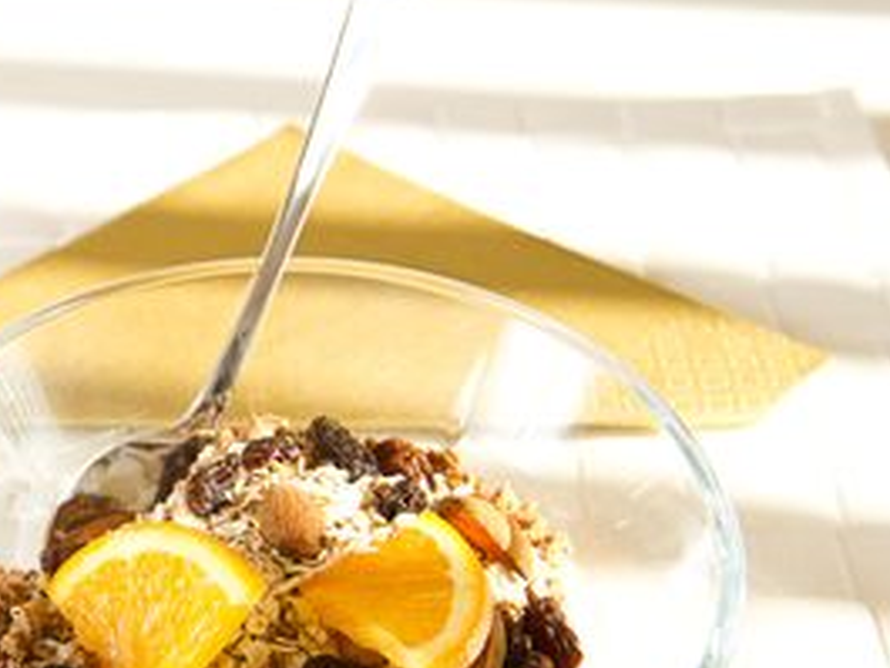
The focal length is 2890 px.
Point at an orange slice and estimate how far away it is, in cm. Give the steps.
Location: (156, 609)
Opposite edges: (78, 642), (253, 565)
Apparent span = √((253 - 78)² + (642 - 565)²) = 191 px
Actual span ≈ 3.5 cm
Depth = focal length · actual span / apparent span = 2890 · 3.5 / 191 = 53.0 cm
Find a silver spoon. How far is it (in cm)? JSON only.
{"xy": [327, 122], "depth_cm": 58.7}
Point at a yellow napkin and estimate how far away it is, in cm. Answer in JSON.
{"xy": [280, 374], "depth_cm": 61.6}
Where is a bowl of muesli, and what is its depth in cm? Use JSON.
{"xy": [287, 589], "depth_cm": 54.4}
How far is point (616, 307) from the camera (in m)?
0.640
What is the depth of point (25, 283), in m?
0.666
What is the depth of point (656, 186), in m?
0.680
